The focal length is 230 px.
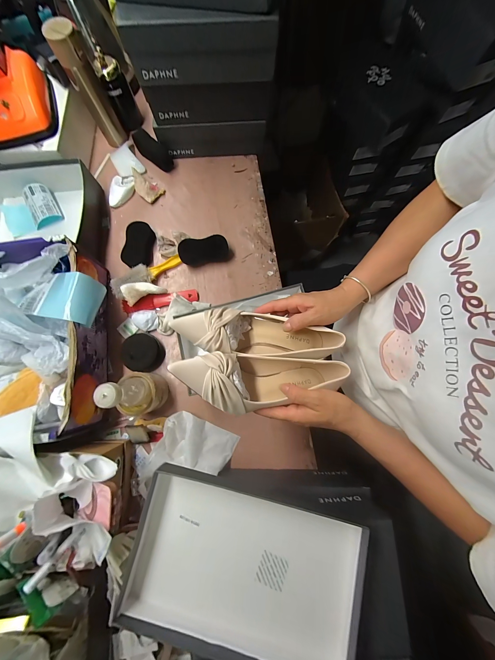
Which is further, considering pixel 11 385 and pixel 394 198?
pixel 394 198

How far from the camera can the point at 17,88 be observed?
52.9 cm

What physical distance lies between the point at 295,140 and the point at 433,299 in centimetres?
109.2

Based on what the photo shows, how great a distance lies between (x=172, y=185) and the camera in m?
0.68

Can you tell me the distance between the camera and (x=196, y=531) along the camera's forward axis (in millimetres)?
346

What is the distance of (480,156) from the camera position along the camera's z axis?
0.755ft

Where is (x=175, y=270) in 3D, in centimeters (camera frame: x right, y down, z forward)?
(-19.3, -16.1, 63.2)

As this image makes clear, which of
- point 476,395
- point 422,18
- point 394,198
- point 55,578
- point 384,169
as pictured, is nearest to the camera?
point 476,395

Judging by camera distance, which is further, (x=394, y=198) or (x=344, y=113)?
(x=394, y=198)

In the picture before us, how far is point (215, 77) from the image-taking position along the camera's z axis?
1.631ft

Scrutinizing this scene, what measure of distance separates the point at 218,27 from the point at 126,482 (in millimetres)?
910

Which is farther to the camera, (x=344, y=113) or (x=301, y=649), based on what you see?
(x=344, y=113)

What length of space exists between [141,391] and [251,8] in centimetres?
72.9

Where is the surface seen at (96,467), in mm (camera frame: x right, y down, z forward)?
(-270, 245, 419)

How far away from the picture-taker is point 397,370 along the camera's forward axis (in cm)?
27.4

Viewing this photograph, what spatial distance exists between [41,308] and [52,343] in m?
0.07

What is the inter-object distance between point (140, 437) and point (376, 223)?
1.50 m

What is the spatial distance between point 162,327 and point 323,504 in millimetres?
496

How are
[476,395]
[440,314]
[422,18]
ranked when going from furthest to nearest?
[422,18] → [440,314] → [476,395]

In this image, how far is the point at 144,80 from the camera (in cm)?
49.8

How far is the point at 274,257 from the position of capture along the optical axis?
0.64 metres

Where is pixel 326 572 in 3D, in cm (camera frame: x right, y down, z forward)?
(11.3, 34.9, 33.8)

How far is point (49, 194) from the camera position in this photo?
2.112ft
